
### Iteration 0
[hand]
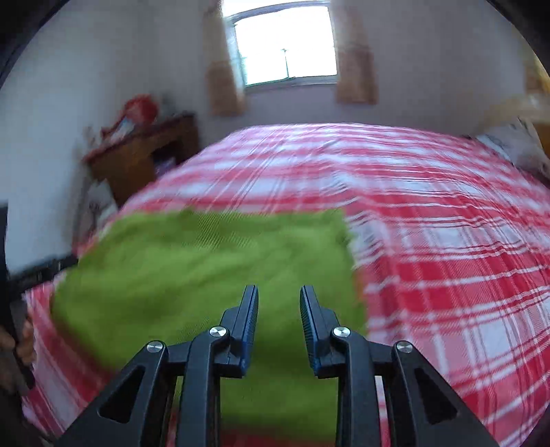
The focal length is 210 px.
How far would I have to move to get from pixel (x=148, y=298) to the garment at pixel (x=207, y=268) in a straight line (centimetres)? 7.3
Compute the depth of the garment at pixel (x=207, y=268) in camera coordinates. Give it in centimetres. 21.5

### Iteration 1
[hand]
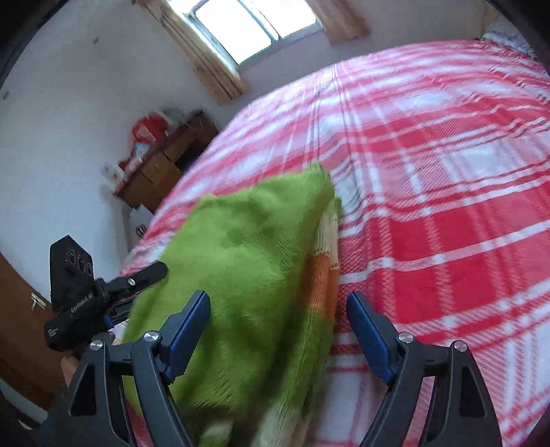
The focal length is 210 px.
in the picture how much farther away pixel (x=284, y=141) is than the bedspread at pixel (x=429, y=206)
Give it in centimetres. 21.1
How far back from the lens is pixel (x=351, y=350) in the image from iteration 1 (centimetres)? 9.9
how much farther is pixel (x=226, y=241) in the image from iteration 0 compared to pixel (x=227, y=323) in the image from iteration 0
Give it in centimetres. 16.7
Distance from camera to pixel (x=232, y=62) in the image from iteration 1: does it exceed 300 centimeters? No.
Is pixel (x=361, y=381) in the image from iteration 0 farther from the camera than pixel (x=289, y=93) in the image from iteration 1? No.
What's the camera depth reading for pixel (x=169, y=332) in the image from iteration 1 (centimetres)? 7.6
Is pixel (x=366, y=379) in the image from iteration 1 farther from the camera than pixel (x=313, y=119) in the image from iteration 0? No.
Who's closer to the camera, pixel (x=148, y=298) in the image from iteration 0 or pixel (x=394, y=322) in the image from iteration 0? pixel (x=394, y=322) in the image from iteration 0
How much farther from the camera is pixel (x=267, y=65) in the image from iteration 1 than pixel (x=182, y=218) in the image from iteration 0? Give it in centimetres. 109.4
